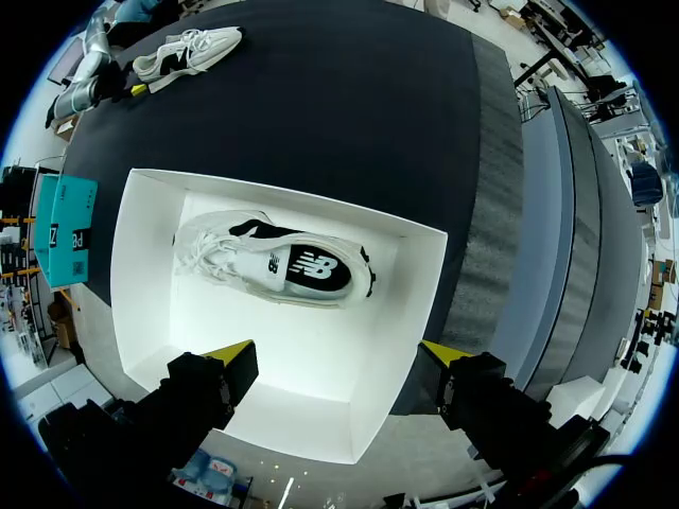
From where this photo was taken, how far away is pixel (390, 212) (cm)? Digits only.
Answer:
32
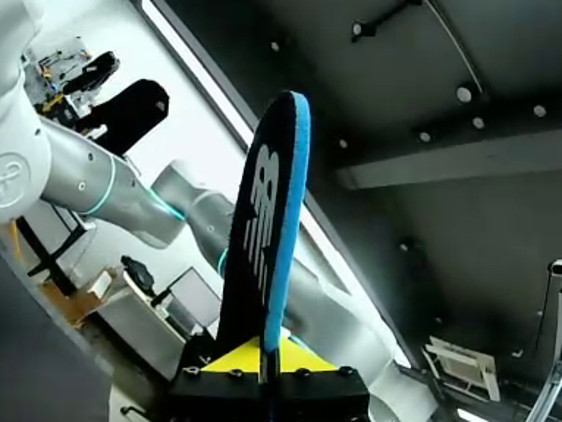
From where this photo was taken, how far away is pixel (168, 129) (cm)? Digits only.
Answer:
304
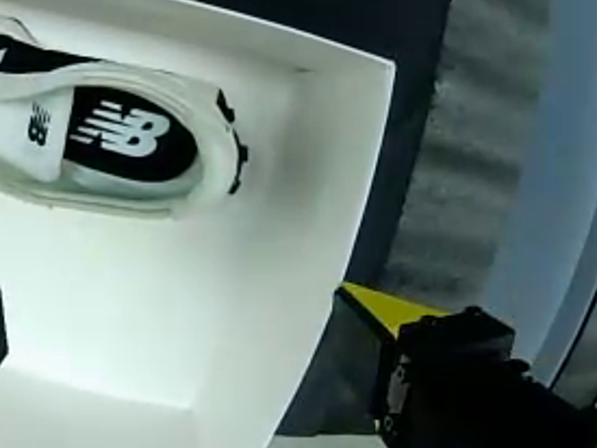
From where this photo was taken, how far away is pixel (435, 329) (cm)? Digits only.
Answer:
9
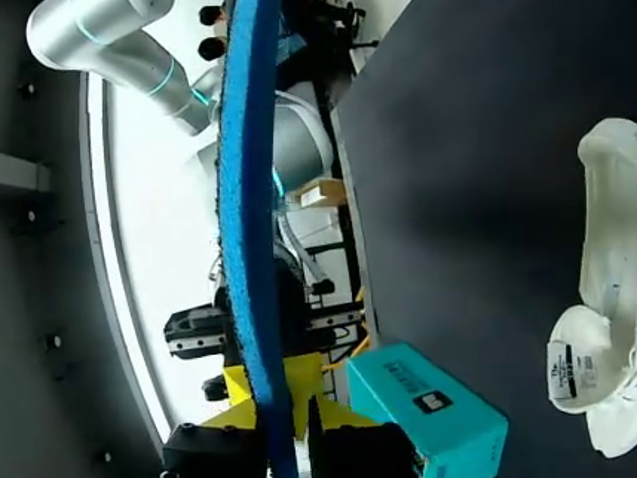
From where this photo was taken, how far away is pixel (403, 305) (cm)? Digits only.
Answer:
72
